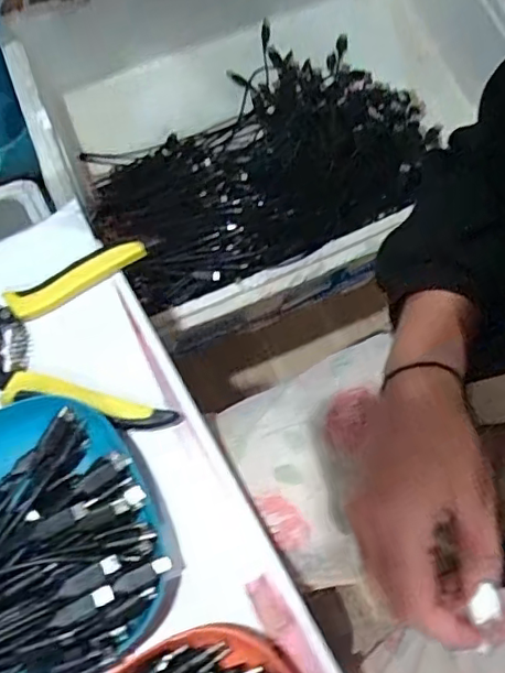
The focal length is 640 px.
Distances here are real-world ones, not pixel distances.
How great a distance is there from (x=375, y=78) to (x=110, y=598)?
29.85 inches

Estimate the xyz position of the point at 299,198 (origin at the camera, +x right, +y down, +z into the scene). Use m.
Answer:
(0.054, -0.159, 0.730)

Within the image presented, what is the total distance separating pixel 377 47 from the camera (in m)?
0.877

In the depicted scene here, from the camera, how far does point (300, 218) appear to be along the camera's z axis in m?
0.736

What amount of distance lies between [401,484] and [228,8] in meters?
0.736

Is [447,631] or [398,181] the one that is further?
[398,181]

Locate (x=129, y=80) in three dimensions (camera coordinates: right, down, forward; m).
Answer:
(-0.169, -0.351, 0.862)

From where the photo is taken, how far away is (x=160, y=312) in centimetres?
65.4

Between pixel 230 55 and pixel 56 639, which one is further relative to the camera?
pixel 230 55

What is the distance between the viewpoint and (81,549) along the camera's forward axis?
1.082 feet

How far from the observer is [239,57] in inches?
35.29

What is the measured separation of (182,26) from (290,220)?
1.063ft

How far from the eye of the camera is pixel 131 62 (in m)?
0.846

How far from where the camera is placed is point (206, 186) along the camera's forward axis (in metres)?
0.680

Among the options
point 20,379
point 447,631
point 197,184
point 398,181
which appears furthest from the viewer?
point 398,181

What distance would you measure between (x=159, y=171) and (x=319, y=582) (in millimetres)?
455

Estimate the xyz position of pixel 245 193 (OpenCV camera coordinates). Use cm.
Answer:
(-0.8, -15.7, 69.3)

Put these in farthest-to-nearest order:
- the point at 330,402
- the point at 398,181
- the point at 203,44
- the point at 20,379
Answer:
the point at 203,44, the point at 398,181, the point at 330,402, the point at 20,379

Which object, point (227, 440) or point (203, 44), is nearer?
point (227, 440)

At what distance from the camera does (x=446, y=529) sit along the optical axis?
0.317 meters

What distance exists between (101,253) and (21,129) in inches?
19.92

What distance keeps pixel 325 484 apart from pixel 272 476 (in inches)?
1.29

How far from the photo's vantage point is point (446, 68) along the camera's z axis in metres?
0.849
